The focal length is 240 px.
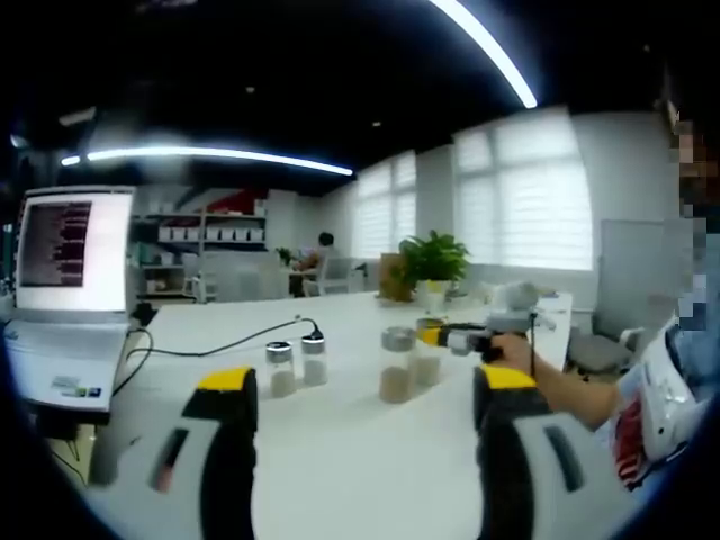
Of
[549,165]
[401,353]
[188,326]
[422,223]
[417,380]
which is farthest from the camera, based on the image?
[422,223]

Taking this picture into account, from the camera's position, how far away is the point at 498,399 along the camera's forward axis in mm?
67

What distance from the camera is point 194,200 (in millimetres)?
3935

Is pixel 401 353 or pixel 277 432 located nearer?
pixel 277 432

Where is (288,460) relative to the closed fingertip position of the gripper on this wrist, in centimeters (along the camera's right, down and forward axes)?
(-9.0, 18.0, 7.2)

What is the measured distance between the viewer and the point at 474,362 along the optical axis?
1.561ft

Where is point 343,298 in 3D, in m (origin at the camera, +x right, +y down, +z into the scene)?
(-0.127, 0.177, 1.289)

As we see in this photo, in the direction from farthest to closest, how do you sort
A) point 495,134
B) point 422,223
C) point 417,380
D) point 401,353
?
1. point 422,223
2. point 495,134
3. point 417,380
4. point 401,353

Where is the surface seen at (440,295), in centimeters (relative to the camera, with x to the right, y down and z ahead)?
(32.5, 12.6, 99.4)

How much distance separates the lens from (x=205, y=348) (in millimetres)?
469

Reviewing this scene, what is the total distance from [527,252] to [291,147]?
12.798 feet

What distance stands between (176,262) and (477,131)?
18.798 ft

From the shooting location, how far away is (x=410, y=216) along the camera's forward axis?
3437 millimetres

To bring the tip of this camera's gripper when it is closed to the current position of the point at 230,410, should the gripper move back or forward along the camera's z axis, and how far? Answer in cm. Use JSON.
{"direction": "back", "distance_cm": 5.8}

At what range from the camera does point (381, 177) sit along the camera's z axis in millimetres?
3922

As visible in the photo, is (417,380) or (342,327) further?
(342,327)

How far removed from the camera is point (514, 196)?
2.123 metres

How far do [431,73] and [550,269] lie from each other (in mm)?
2359

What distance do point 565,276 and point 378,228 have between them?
299.1 cm

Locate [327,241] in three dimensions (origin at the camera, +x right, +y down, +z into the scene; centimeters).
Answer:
(-52.1, -34.1, 312.8)

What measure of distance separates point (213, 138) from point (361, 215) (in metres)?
3.080

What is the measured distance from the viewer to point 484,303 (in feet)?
3.670

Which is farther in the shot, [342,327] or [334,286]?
[334,286]

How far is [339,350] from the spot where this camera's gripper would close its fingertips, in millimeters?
476

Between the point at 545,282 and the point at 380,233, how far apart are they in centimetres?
271.2

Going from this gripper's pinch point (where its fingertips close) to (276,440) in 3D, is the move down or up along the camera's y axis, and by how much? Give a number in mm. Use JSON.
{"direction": "down", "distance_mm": 178}

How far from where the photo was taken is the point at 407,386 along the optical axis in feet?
1.136
